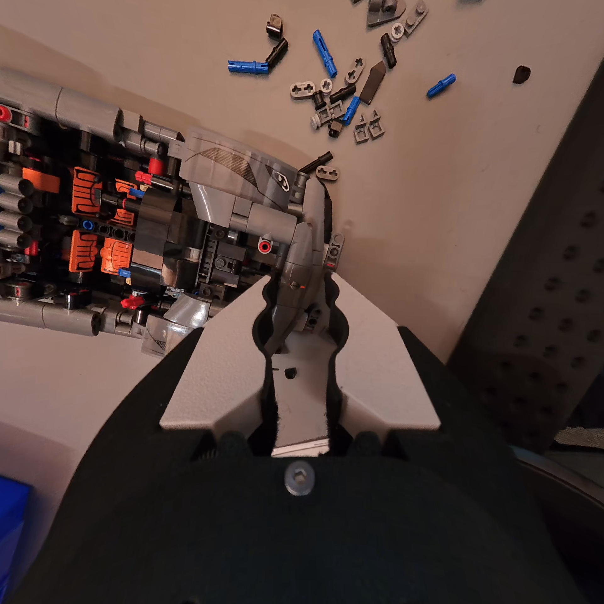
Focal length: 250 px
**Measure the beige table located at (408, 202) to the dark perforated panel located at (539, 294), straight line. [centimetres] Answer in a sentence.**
Measured point to point, the beige table located at (408, 202) and the dark perforated panel located at (539, 294) are 10.7 centimetres apart.

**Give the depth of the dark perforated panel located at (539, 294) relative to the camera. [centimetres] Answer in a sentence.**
The range from the camera to the dark perforated panel located at (539, 294) is 17.0 centimetres.

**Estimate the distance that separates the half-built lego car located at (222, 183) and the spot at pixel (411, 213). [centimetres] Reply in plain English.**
Straight-line distance, the half-built lego car located at (222, 183) to the spot at pixel (411, 213): 12.6 centimetres.

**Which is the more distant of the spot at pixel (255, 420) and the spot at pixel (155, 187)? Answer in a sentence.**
Of the spot at pixel (255, 420) and the spot at pixel (155, 187), the one sitting further away is the spot at pixel (155, 187).

